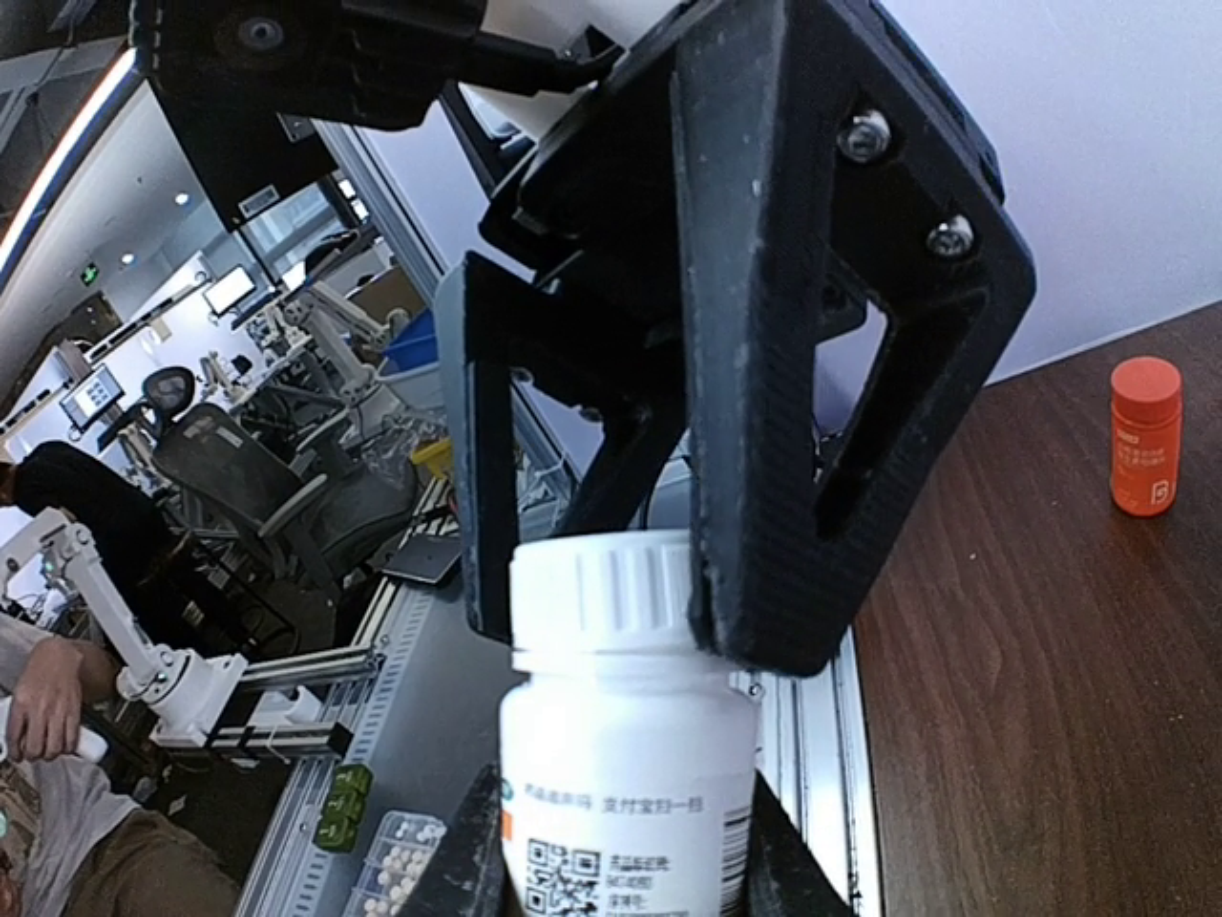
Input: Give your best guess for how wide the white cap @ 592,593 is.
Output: 1.2 centimeters
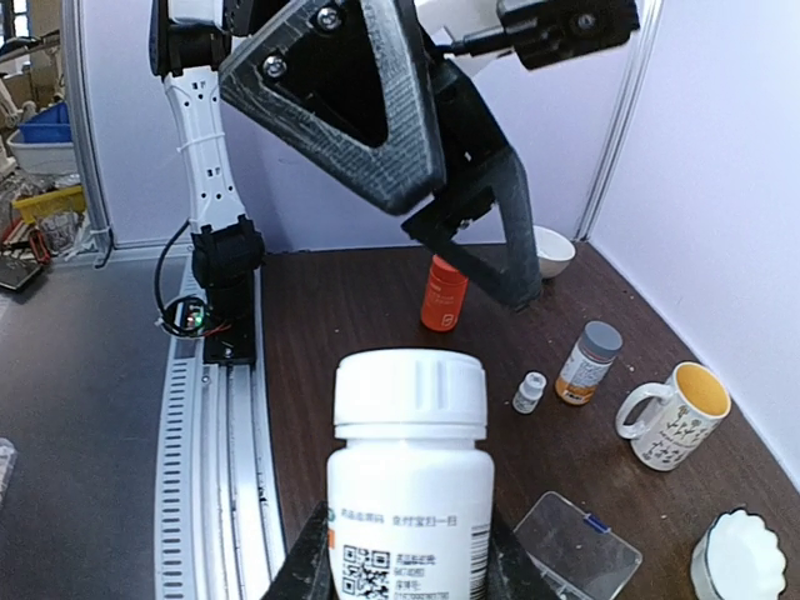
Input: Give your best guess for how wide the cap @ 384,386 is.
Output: 1.2 centimeters
